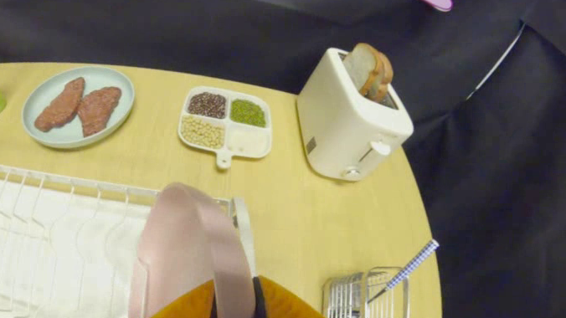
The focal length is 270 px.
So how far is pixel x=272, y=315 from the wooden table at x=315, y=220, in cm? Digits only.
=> 34.6
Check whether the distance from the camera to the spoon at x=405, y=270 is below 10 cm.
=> No.
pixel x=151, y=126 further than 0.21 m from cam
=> Yes.
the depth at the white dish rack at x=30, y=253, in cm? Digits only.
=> 20.6
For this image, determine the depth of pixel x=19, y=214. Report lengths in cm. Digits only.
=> 22.7
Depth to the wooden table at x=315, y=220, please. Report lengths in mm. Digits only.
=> 437
